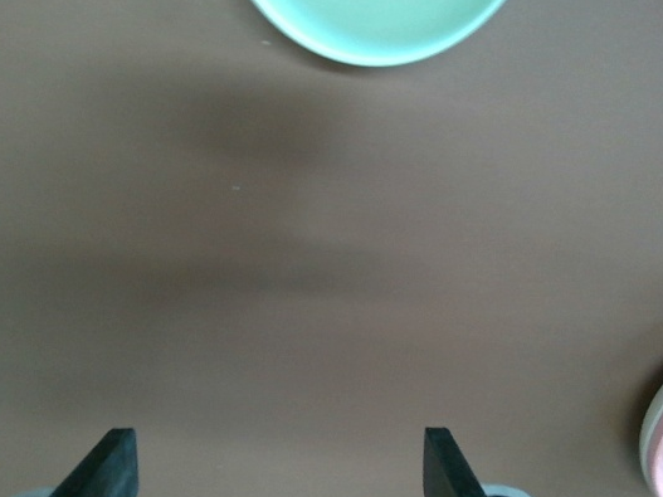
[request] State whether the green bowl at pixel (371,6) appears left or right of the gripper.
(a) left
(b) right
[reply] b
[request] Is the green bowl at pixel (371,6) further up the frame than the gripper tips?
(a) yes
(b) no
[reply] a
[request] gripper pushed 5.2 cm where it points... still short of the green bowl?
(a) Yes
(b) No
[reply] a
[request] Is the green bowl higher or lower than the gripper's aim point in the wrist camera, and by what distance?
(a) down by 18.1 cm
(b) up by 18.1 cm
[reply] b
